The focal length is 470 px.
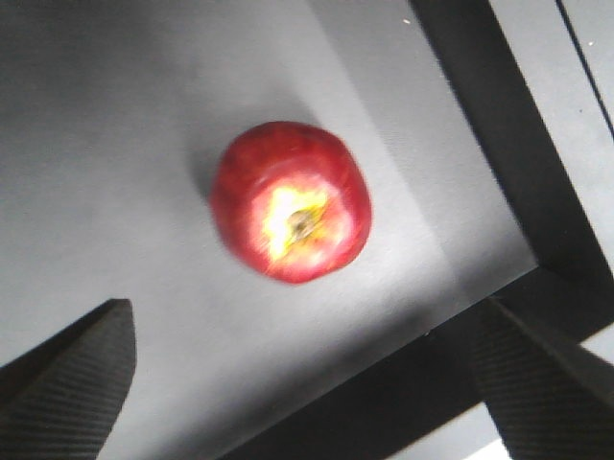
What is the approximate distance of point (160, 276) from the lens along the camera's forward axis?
261 mm

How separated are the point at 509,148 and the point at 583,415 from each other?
197 millimetres

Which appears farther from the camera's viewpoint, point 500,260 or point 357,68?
point 500,260

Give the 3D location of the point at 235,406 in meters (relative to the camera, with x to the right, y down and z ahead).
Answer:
(-0.042, 0.114, 0.285)

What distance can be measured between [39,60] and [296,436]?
23.6 cm

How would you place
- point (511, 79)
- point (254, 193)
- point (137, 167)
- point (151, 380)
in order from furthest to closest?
point (151, 380)
point (137, 167)
point (511, 79)
point (254, 193)

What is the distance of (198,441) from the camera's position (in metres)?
0.288

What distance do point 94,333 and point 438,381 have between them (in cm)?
20.3

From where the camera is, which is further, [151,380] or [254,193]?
[151,380]

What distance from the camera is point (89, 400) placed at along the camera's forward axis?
97 mm

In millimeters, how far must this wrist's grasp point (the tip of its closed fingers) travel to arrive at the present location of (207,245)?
149

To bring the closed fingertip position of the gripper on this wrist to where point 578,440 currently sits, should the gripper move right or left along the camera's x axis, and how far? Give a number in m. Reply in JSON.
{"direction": "right", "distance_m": 0.046}

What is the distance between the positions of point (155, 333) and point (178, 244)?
0.054 meters

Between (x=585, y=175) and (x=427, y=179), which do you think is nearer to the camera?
(x=585, y=175)

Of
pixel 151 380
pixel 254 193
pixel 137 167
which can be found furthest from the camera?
pixel 151 380

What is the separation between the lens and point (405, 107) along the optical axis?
25.0 cm

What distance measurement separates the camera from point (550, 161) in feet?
0.767

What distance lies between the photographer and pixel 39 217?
0.247 metres

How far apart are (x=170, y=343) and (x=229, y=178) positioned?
119mm

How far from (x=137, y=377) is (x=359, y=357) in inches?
5.05

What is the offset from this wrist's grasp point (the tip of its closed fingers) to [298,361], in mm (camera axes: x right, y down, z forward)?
(-4, 57, 161)

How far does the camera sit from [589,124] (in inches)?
8.75

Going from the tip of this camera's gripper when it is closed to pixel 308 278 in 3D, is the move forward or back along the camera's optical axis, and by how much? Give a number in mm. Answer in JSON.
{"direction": "forward", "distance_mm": 96}

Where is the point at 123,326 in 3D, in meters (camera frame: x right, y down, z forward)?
(-0.043, 0.026, 0.112)

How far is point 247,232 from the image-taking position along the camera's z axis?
20.1cm

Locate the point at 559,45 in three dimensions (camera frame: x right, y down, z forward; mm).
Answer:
(112, -75, 213)

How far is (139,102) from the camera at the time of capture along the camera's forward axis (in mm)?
238
